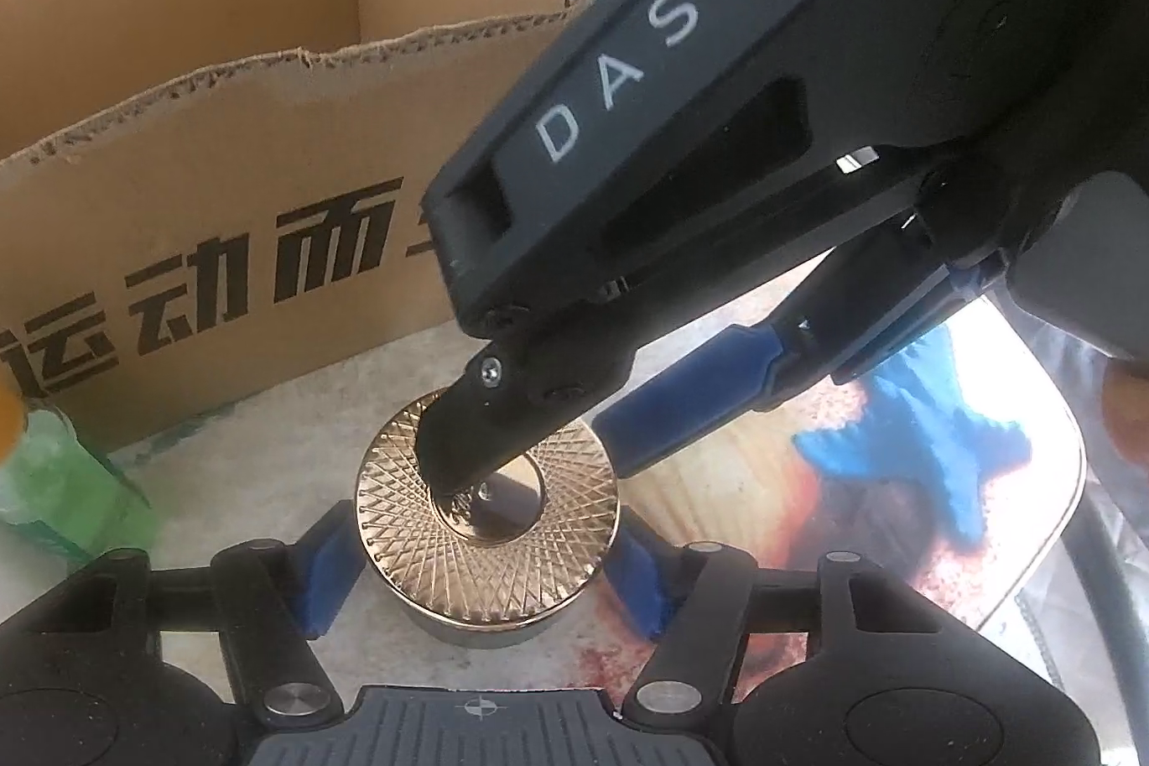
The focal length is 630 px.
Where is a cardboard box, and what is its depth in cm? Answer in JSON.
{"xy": [330, 177], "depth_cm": 13.3}
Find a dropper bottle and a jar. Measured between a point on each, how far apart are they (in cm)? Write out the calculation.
Dropper bottle: at (38, 462), depth ~ 11.3 cm
Jar: at (489, 554), depth ~ 11.7 cm
Gap across the image ~ 10.1 cm
Depth gap = 11.7 - 11.3 = 0.4 cm
Total distance = sqrt(gap across the image**2 + depth gap**2) = sqrt(10.1**2 + 0.4**2) = 10.1 cm
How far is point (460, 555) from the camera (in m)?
0.117
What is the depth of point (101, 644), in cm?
6.4
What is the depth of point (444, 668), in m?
0.146
